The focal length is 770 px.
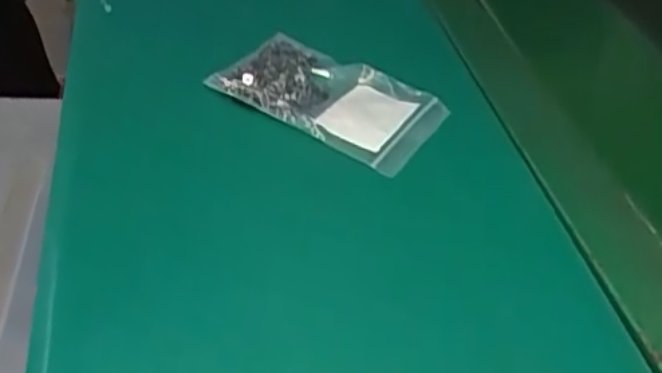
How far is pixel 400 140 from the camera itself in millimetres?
514

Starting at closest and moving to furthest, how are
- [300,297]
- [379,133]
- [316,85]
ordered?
[379,133], [316,85], [300,297]

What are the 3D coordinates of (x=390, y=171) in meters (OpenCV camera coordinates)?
(0.038, -0.010, 0.493)

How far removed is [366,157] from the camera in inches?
19.76

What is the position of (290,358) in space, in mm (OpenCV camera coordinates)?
(-40, 170, 753)

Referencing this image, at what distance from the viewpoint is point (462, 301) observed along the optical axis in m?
0.61

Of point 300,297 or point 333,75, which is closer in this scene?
point 333,75

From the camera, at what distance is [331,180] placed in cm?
56.6

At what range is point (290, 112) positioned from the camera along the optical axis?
53.2 cm

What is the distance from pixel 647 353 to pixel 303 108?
0.27 meters

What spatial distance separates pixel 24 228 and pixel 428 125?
1.907 feet

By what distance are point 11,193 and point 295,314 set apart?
0.46m

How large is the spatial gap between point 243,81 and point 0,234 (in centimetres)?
51.5

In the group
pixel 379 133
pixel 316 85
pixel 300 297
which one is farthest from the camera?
pixel 300 297

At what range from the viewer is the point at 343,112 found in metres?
0.53

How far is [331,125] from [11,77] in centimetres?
108.0

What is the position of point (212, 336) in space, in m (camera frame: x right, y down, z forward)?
(-0.119, 0.150, 0.766)

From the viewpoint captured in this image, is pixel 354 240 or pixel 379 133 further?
pixel 354 240

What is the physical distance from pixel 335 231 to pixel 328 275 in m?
0.06

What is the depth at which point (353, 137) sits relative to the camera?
0.51 meters

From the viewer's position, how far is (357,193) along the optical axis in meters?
0.55

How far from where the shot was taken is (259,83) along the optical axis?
0.54m

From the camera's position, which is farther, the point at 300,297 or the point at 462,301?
the point at 300,297
